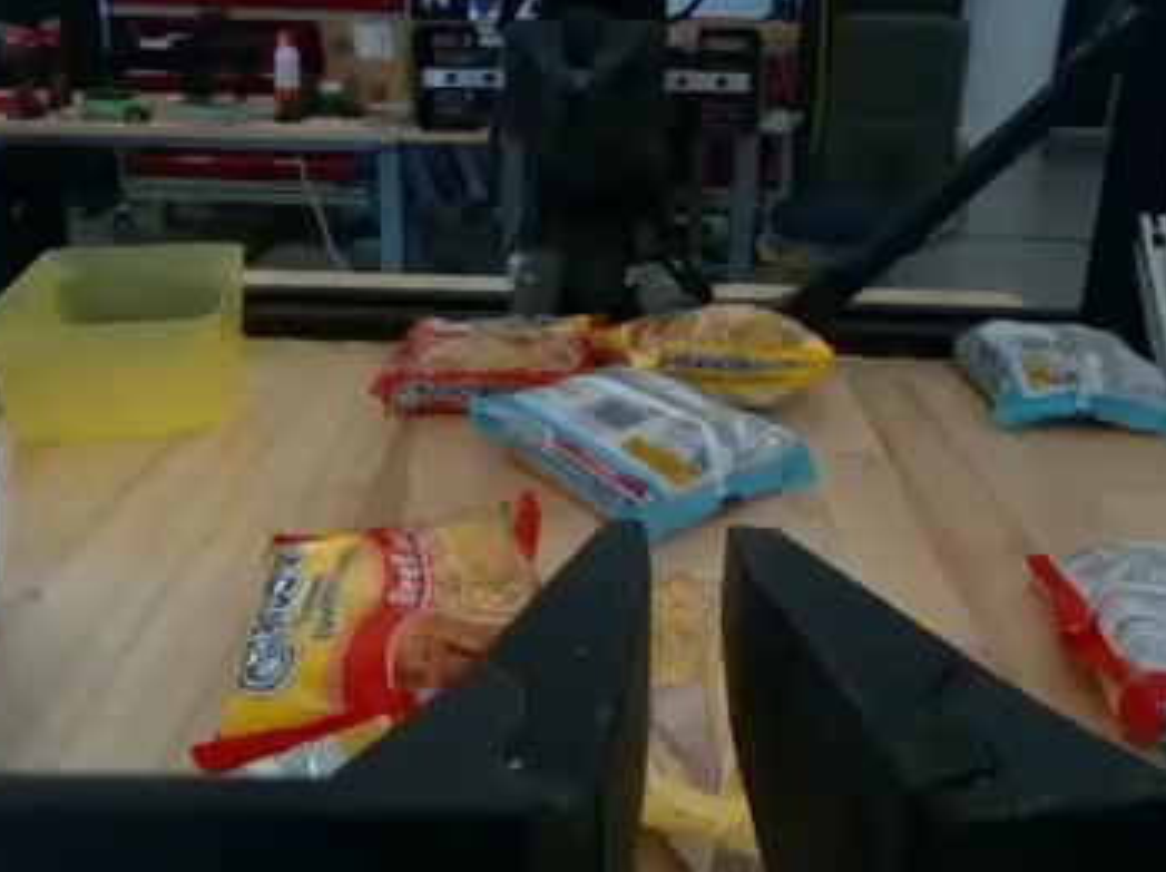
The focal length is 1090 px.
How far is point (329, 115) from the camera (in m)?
2.981
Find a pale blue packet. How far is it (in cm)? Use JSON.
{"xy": [1050, 369], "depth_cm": 66.3}
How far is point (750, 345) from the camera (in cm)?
64.9
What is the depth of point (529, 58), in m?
0.531
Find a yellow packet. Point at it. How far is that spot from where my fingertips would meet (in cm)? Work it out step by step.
Where the fingertips would meet: at (703, 582), depth ~ 11.0 cm
Yellow packet: at (740, 352), depth ~ 64.3 cm
Forward = object depth - fingertip depth = 64.3 - 11.0 = 53.3 cm
Right of the fingertips ~ 7.1 cm
Down from the fingertips ~ -4.3 cm
Distance = sqrt(forward**2 + right**2 + down**2) = sqrt(53.3**2 + 7.1**2 + (-4.3)**2) = 53.9 cm
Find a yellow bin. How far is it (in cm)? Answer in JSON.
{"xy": [108, 332], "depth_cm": 56.7}
